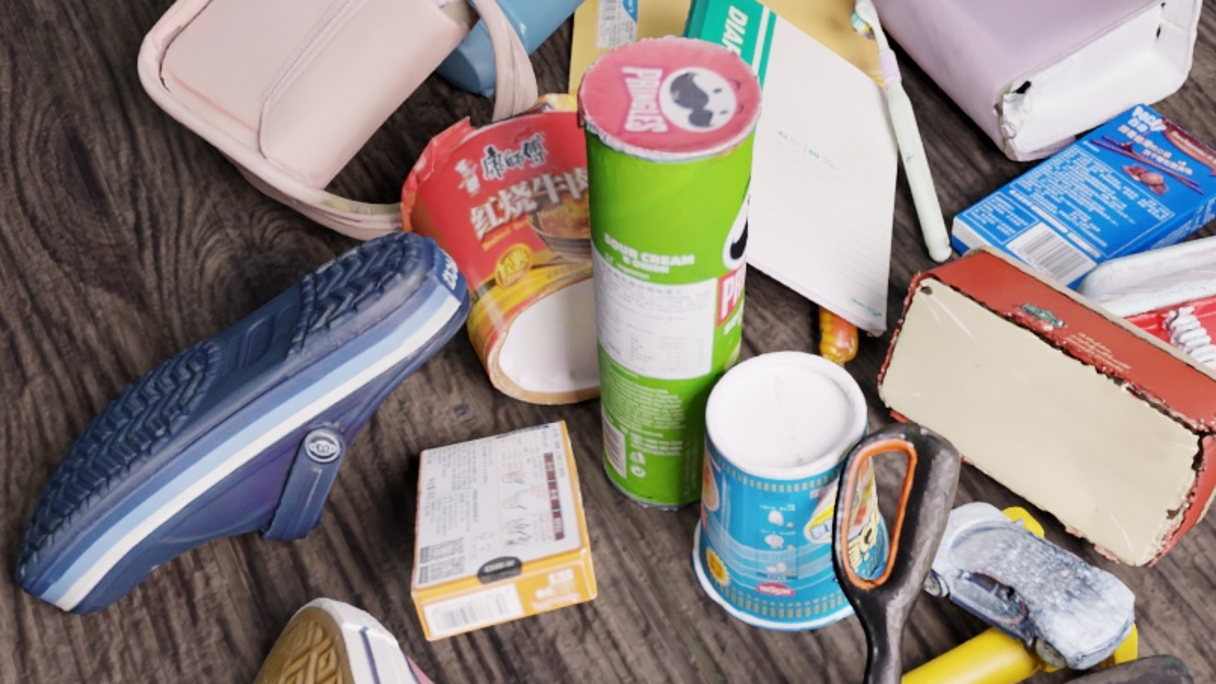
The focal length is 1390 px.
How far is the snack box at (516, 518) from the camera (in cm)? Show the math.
Opposite edges: (470, 440), (509, 621)
True size across the line of sight ≈ 8.7 cm
Size in the image = √((509 - 470)² + (621 - 440)²) = 185 px
Distance from the camera = focal length · true size / size in the image = 1390 · 8.7 / 185 = 65.4 cm
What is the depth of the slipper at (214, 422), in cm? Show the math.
Opposite edges: (16, 580), (466, 302)
True size across the line of sight ≈ 25.8 cm
Size in the image = √((466 - 16)² + (580 - 302)²) = 529 px
Distance from the camera = focal length · true size / size in the image = 1390 · 25.8 / 529 = 67.8 cm
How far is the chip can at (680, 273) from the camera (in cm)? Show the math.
Opposite edges: (668, 37), (668, 509)
True size across the line of sight ≈ 21.3 cm
Size in the image = 509 - 37 = 472 px
Distance from the camera = focal length · true size / size in the image = 1390 · 21.3 / 472 = 62.7 cm
